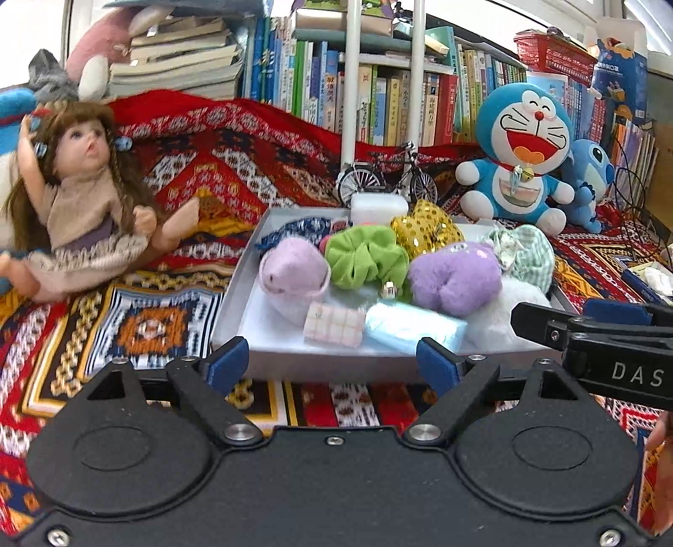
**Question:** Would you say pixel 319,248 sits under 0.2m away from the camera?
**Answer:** no

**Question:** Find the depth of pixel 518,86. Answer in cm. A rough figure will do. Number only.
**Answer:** 36

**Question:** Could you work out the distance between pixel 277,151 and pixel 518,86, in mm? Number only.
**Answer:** 386

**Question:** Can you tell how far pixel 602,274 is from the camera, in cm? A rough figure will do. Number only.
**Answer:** 34

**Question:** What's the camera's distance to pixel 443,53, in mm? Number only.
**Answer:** 427

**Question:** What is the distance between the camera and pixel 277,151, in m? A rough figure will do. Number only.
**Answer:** 0.43

